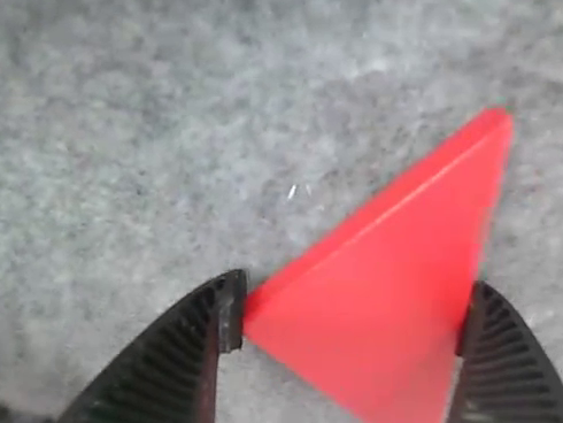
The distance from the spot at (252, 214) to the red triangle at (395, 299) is 1.4 in.
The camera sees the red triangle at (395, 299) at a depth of 4.3 in.
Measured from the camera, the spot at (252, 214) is 4.4 in away.
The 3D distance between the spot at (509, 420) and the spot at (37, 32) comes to 4.1 in.
